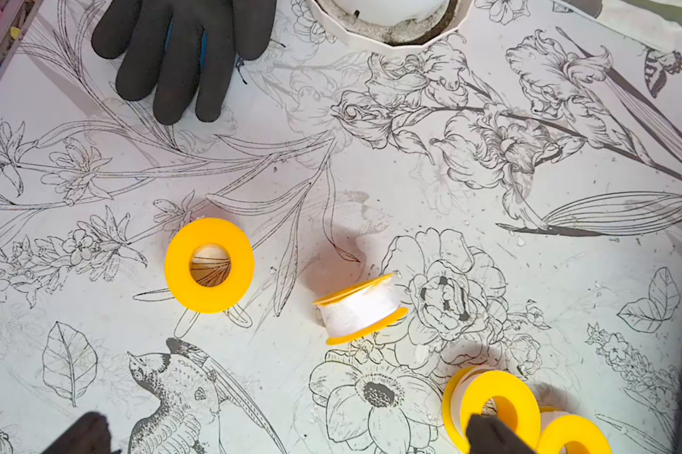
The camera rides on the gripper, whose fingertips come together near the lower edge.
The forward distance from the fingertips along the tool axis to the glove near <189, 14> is 28.0 centimeters.
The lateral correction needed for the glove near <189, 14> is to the left.
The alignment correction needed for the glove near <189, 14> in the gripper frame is 7.8 centimeters to the left and 6.0 centimeters up.
